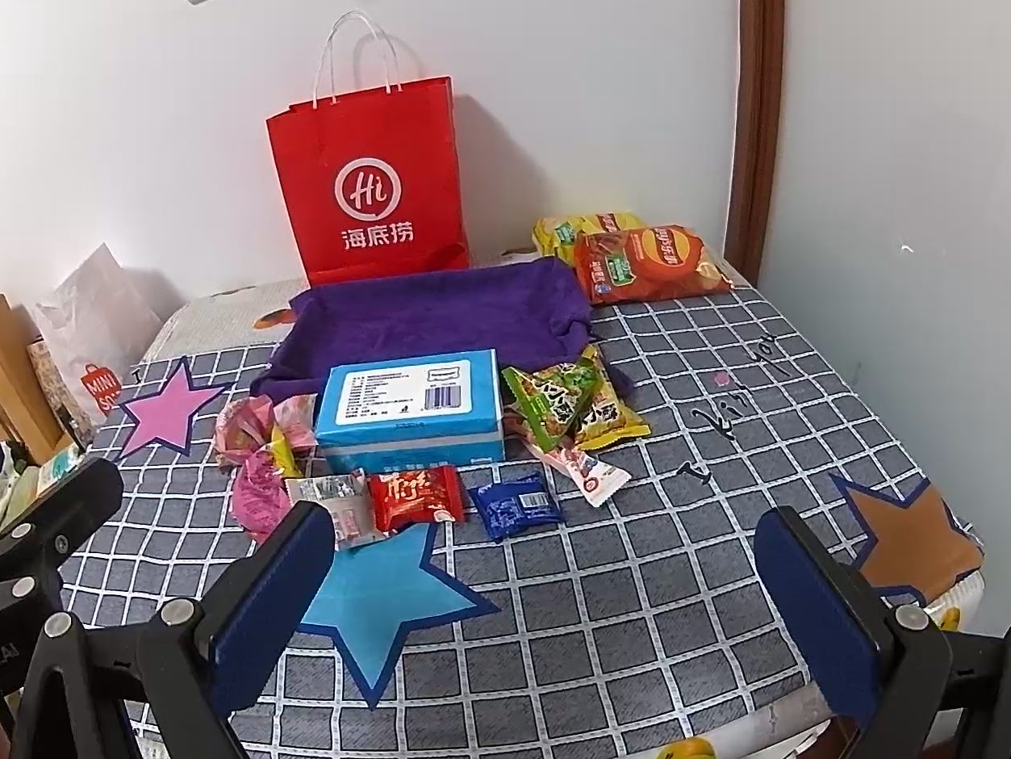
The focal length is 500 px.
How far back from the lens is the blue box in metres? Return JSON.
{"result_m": 0.39}
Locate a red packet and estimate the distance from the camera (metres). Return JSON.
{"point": [415, 495], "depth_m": 0.36}
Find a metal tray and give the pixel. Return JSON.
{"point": null}
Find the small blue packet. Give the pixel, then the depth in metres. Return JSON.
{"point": [520, 503], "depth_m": 0.37}
